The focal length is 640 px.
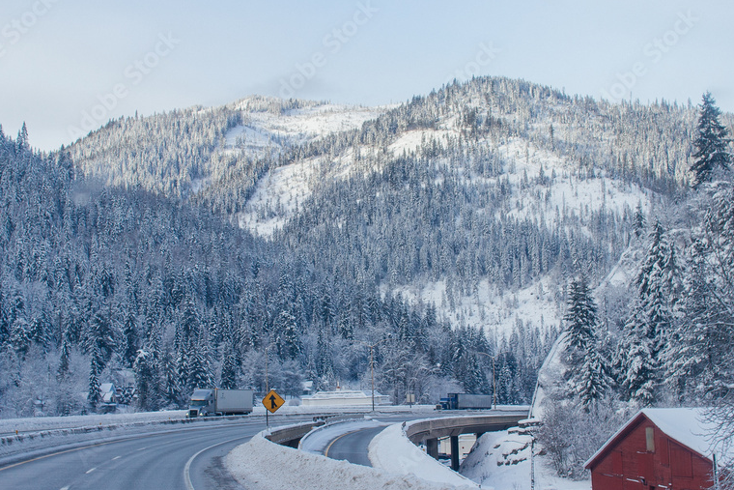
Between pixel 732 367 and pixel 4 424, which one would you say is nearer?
pixel 732 367

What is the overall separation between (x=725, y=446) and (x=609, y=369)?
3944 centimetres

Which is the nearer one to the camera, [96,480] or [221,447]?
[96,480]

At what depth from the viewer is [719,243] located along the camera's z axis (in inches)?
1126

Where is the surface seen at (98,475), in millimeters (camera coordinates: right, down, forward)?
(-8272, 7109, 19905)

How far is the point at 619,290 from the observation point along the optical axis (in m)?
76.4

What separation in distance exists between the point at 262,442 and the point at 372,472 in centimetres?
1233

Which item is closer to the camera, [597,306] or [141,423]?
[141,423]

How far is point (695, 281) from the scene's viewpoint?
17437 millimetres

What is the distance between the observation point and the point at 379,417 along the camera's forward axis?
6845cm

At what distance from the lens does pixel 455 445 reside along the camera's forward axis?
72.2m

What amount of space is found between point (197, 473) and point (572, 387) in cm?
4327

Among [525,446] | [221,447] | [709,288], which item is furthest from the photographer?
[525,446]

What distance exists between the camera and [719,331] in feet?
58.0

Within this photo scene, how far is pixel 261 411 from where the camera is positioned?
254 feet

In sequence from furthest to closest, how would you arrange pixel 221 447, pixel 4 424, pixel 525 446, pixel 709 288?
pixel 525 446 → pixel 4 424 → pixel 221 447 → pixel 709 288

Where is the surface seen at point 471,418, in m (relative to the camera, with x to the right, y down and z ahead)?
(11.21, 18.58, 68.47)

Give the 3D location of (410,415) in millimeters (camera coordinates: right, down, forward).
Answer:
(5177, 19971, 75368)

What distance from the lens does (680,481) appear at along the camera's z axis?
27836mm

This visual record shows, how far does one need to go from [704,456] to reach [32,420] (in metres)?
43.2

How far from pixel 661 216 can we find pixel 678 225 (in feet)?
13.7

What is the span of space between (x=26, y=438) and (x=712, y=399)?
2855cm

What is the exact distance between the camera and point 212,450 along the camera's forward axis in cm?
3116
